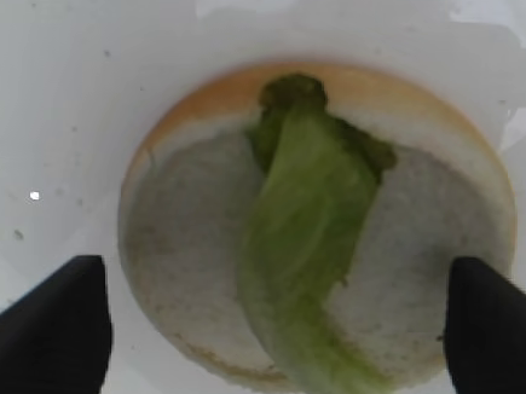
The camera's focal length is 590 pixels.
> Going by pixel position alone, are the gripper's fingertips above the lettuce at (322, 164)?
No.
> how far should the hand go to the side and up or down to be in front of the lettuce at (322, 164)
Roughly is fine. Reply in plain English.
To line the gripper up with the lettuce, it should move 1 cm right and 3 cm up.
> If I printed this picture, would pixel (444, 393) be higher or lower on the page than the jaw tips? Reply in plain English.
In the picture, pixel (444, 393) appears lower than the jaw tips.
